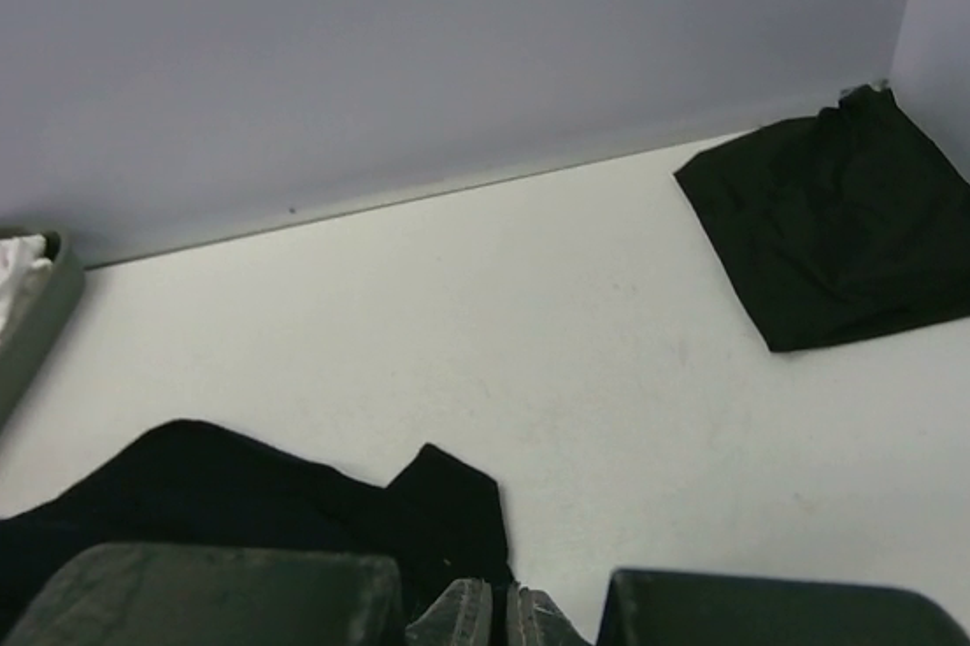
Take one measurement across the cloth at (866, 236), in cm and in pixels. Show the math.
Actual size ≈ 18.4 cm
Edge pixels: (817, 115), (904, 328)
Size in the image = √((904 - 817)² + (328 - 115)²) = 230 px
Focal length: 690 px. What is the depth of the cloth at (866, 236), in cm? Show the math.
Depth = focal length · actual size / size in the image = 690 · 18.4 / 230 = 55.2 cm
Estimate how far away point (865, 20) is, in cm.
57.3
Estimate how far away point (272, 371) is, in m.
0.59
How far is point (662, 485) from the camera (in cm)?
46.9
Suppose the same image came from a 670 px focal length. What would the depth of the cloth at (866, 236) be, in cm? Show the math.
Depth = focal length · actual size / size in the image = 670 · 18.4 / 230 = 53.6 cm
